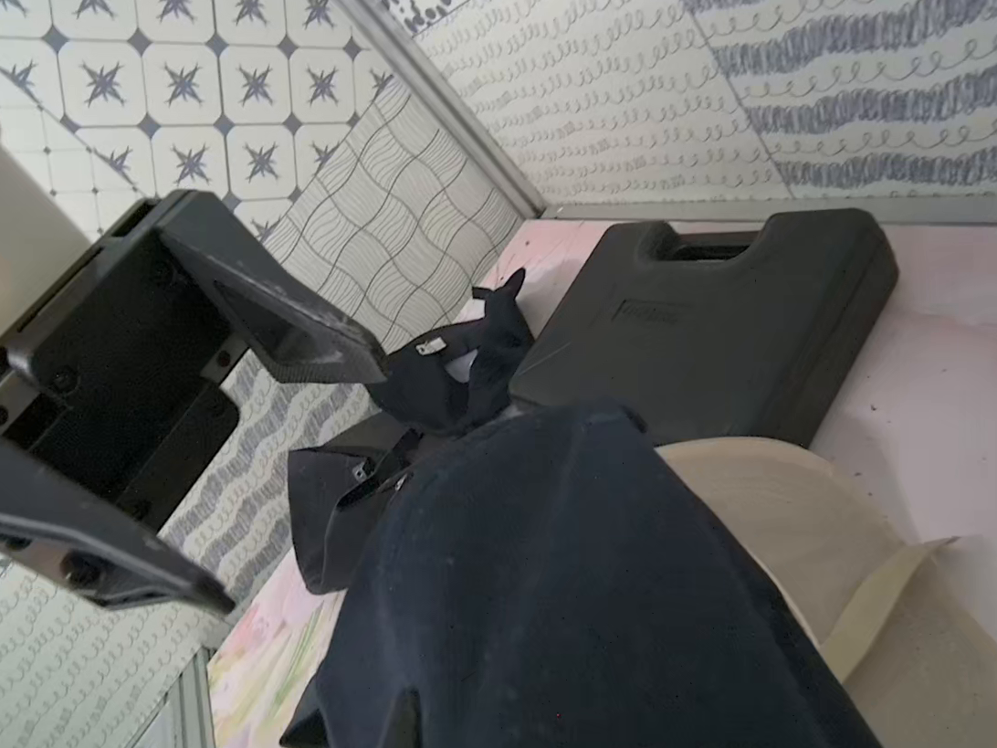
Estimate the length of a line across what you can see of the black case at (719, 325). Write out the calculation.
Real size ~ 23.1 cm
Opposite edges: (549, 323), (870, 327)
Apparent size = sqrt((870 - 549)**2 + (327 - 323)**2) = 321 px
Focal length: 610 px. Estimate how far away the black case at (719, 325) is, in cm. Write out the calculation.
Depth = focal length * real size / apparent size = 610 * 23.1 / 321 = 43.9 cm
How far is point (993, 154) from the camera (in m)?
0.389
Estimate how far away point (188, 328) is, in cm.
20.1
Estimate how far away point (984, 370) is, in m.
0.340
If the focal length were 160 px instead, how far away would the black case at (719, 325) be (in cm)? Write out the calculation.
Depth = focal length * real size / apparent size = 160 * 23.1 / 321 = 11.5 cm
